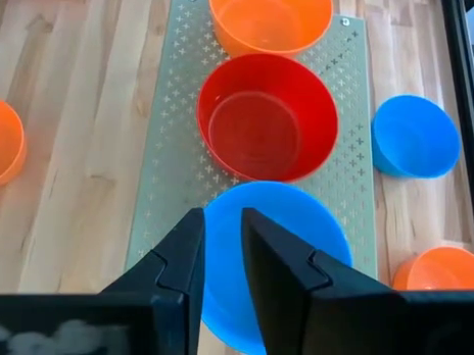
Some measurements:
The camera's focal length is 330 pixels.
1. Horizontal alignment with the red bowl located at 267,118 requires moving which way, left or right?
Right, that's it.
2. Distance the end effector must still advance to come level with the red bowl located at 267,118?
0.215 metres along the approach axis.
